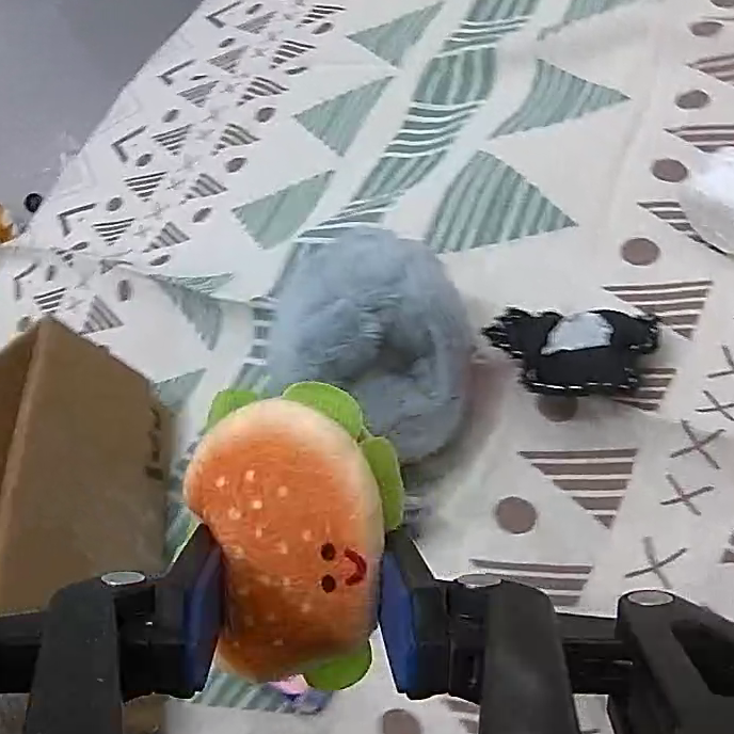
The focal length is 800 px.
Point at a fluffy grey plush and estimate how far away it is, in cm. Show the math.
Position in the image: (377, 332)
Edges: (276, 284), (471, 382)
Span in the image = sqrt((471 - 276)^2 + (382 - 284)^2) = 218 px
Actual span ≈ 8.2 cm
Depth = focal length * actual span / span in the image = 800 * 8.2 / 218 = 30.1 cm
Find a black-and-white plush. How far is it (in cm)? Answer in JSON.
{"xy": [574, 342], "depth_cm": 28.2}
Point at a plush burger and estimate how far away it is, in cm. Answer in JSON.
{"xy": [291, 524], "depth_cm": 12.5}
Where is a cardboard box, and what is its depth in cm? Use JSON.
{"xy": [57, 460], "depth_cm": 33.6}
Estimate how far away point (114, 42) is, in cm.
162.5
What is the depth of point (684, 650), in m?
0.08
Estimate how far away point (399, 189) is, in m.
0.42
